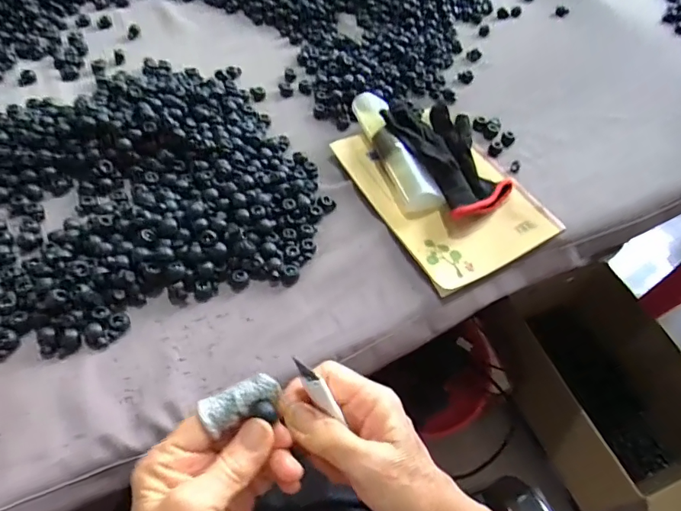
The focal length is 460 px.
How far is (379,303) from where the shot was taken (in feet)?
1.318

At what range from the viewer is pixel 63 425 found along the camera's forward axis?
12.45 inches

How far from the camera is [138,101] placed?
484 mm

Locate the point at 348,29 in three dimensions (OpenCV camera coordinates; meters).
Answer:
(0.012, -0.314, 0.644)

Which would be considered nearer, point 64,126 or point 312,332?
point 312,332

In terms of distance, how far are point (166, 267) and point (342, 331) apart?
0.503 feet

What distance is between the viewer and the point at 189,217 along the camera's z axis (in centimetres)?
40.6

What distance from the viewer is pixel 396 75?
0.566 metres

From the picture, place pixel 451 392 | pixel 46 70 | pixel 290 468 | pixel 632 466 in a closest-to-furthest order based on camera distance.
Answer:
1. pixel 290 468
2. pixel 46 70
3. pixel 451 392
4. pixel 632 466

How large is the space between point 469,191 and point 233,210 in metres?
0.225

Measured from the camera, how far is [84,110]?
449mm

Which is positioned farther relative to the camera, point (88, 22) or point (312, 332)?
point (88, 22)

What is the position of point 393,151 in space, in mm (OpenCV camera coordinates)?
(54, -108, 479)

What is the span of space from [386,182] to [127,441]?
1.047 ft

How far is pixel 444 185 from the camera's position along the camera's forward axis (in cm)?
45.5

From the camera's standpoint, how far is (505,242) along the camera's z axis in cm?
43.7

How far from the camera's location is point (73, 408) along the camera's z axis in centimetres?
32.4

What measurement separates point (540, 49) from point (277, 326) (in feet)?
1.974

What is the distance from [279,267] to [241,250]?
35 mm

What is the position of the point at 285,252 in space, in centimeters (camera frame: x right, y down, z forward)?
(-4.9, -0.3, 41.4)

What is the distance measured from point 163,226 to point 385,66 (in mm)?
342

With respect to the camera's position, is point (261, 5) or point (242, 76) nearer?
point (242, 76)

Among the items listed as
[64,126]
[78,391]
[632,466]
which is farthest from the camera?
[632,466]
